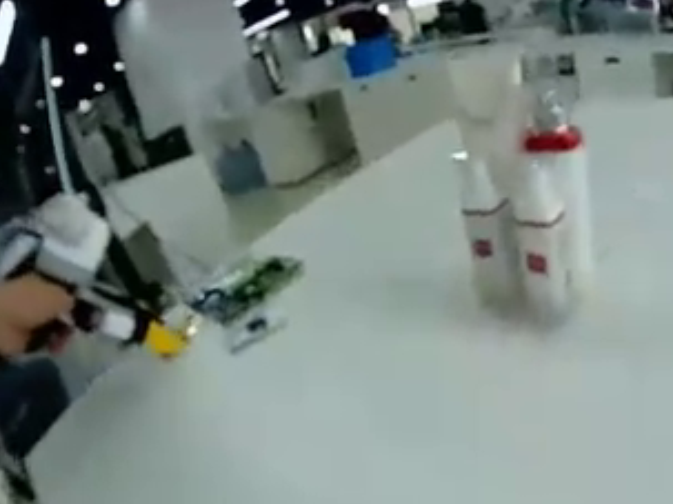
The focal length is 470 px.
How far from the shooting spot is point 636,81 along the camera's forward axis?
1.772 meters

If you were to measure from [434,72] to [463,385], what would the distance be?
2.575 metres

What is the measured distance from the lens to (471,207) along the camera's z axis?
31.6 cm

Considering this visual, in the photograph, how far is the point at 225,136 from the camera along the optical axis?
432.2 centimetres

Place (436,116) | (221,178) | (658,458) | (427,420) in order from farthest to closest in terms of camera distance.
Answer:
1. (221,178)
2. (436,116)
3. (427,420)
4. (658,458)

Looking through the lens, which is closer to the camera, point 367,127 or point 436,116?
point 436,116

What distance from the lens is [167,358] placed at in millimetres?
480

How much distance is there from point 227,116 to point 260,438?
415.3cm

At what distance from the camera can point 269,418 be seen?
0.330 m

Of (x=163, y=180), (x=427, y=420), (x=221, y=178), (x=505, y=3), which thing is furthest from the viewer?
(x=505, y=3)

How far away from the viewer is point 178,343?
0.484 m

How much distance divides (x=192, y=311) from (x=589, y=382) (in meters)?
0.462

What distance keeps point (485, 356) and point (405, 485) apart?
0.111 metres

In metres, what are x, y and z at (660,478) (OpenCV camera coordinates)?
(0.153, 0.109, 0.165)

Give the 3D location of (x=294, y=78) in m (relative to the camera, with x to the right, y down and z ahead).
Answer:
(-0.403, -1.371, 3.543)

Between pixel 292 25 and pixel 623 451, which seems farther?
pixel 292 25

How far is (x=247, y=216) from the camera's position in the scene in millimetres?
3628

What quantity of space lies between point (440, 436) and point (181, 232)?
1961 mm

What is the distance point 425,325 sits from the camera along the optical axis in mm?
357

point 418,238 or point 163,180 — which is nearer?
point 418,238

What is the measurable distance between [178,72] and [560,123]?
452.4 cm

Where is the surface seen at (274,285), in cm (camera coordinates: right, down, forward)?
(-7.1, 3.5, 52.5)

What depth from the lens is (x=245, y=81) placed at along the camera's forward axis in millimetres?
3847
